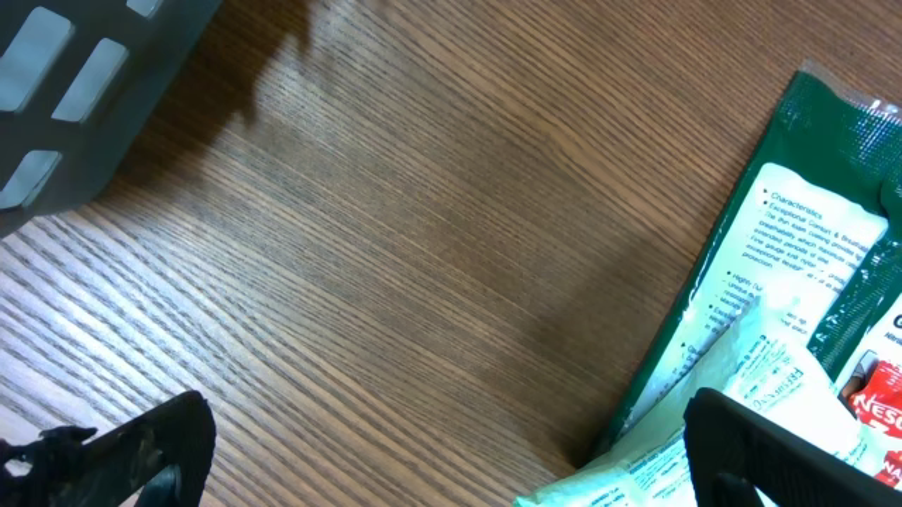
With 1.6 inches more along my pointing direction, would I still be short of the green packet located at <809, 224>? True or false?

true

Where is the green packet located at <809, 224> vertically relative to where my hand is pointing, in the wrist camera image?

up by 0.2 inches

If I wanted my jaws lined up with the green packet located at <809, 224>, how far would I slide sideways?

right by 5.5 inches

